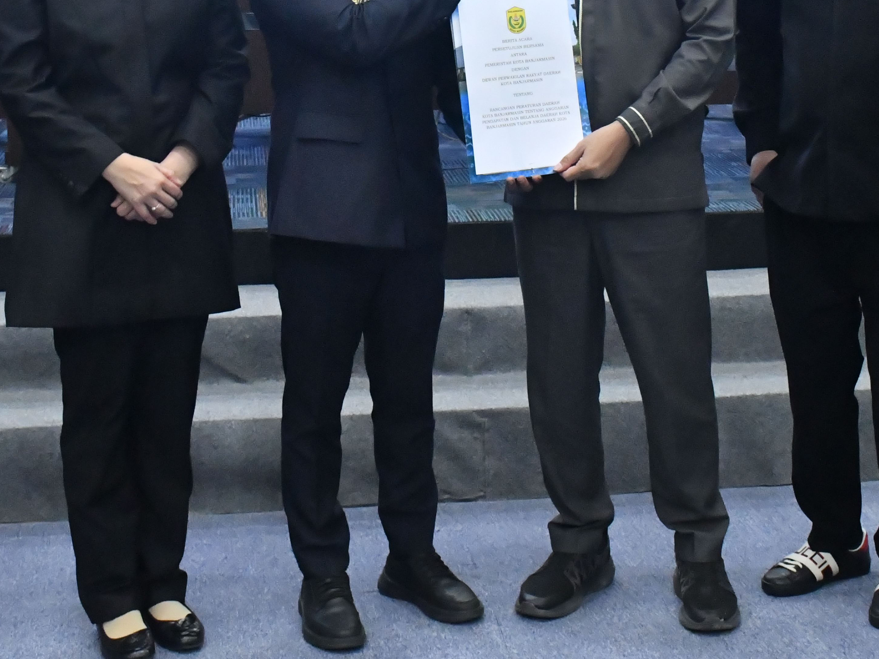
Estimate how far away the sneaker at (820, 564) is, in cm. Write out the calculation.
Opposite edges: (761, 583), (869, 548)
True size across the line of sight: about 23.1 cm
Size in pixels = sqrt((869 - 761)^2 + (583 - 548)^2) = 114 px
Focal length: about 1880 px
Distance = focal length * true size / size in pixels = 1880 * 23.1 / 114 = 380.9 cm
